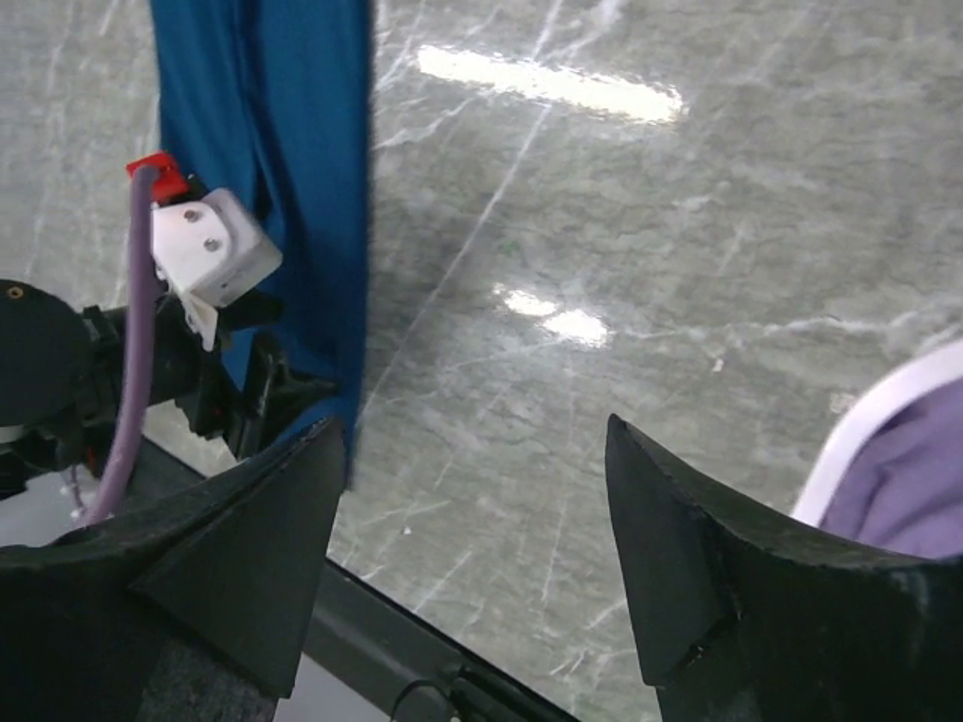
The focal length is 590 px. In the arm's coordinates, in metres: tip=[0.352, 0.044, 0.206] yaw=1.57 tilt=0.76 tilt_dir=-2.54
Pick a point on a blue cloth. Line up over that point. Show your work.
Blue cloth: pixel (265, 78)
Where the gripper would land: (662, 306)
Offset right in the picture ~ -0.271 m
Offset up in the picture ~ 0.135 m
Picture right, in the arm's axes = (cos(yaw), sin(yaw)) = (cos(1.57), sin(1.57)) = (0.001, 1.000)
Picture up, in the arm's axes = (-sin(yaw), cos(yaw)) = (-1.000, 0.001)
Move = offset right * picture right + offset up * picture up = -0.271 * (0.001, 1.000) + 0.135 * (-1.000, 0.001) = (-0.135, -0.271) m
Goal = tip + move = (0.352, 0.044) + (-0.135, -0.271) = (0.217, -0.227) m
Distance to move = sqrt((-0.135)**2 + (-0.271)**2) = 0.303 m
Lined up before moving (within 0.02 m)? 0.303 >= 0.02, so no
